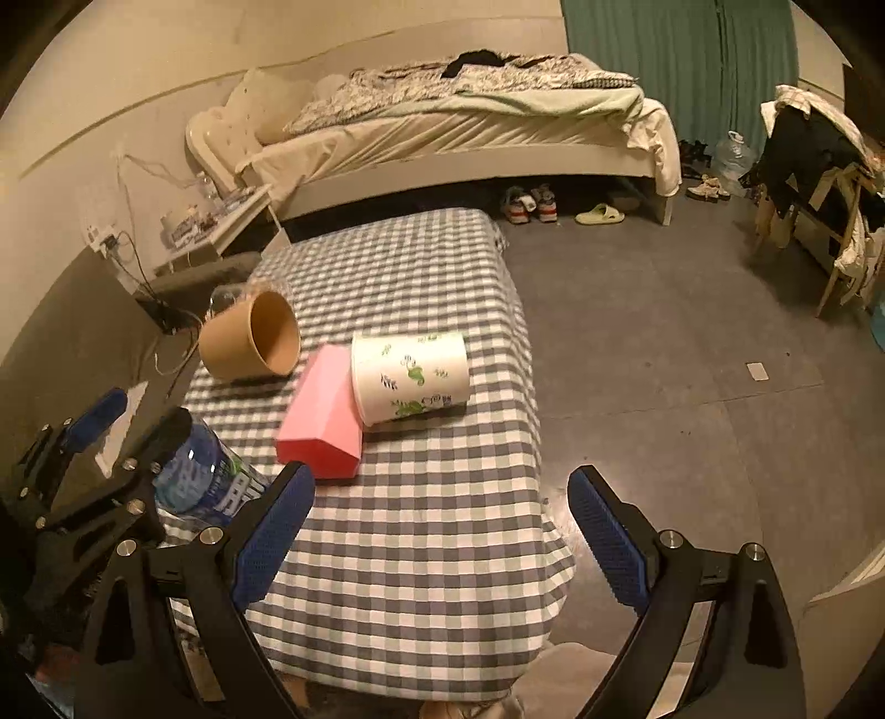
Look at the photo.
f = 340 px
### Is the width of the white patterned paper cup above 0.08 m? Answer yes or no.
No

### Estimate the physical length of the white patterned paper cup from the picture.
About 0.081 m

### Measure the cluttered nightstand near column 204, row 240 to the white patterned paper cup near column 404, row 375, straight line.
About 1.120 m

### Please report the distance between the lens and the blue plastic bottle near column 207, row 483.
About 0.169 m

